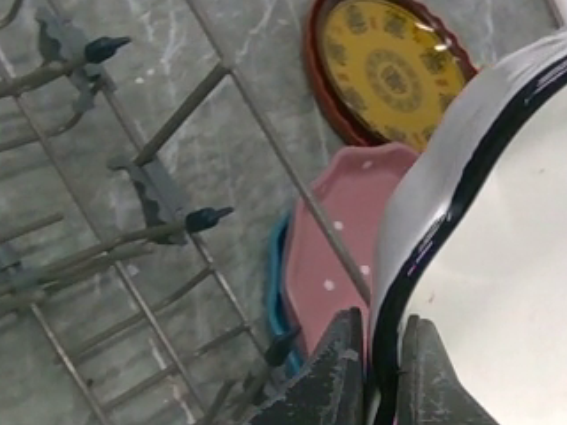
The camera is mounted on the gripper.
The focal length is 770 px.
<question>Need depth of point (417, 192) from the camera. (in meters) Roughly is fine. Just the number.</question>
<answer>0.12</answer>
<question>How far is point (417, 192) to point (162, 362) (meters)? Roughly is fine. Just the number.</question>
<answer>0.31</answer>
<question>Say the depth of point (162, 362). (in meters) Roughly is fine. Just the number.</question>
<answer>0.41</answer>
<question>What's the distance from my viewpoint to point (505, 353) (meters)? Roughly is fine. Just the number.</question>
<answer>0.16</answer>
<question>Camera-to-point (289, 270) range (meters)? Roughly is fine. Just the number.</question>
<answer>0.42</answer>
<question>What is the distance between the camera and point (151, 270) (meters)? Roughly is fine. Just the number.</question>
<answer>0.43</answer>
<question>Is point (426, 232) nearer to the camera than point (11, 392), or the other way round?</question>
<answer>point (426, 232)</answer>
